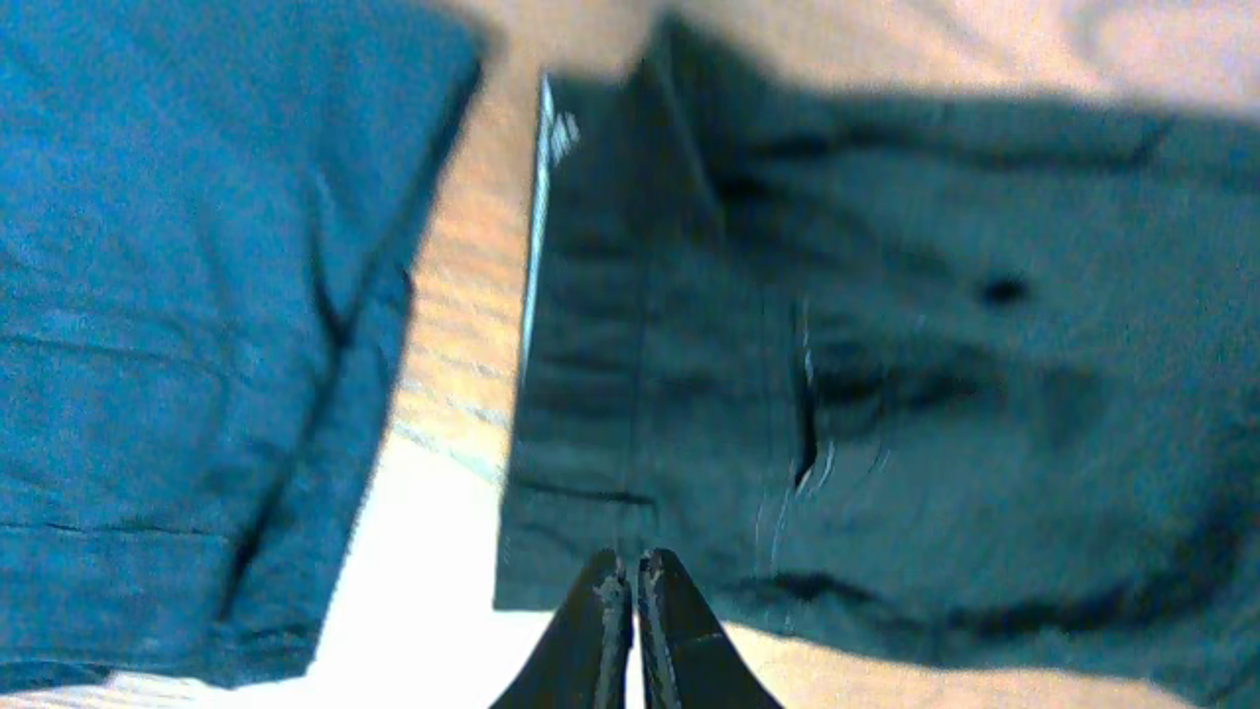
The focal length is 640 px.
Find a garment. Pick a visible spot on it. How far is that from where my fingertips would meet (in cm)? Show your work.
Where the fingertips would meet: pixel (627, 582), depth ≈ 9.5 cm
Garment: pixel (890, 385), depth ≈ 26.1 cm
Ahead = object depth − fingertip depth = 26.1 − 9.5 = 16.6 cm
Right of the fingertips ≈ 10.6 cm
Down from the fingertips ≈ -2.2 cm
Total distance = √(ahead² + right² + down²) = √(16.6² + 10.6² + (-2.2)²) = 19.8 cm
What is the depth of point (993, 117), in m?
0.276
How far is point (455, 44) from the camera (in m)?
0.205
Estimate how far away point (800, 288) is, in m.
0.256
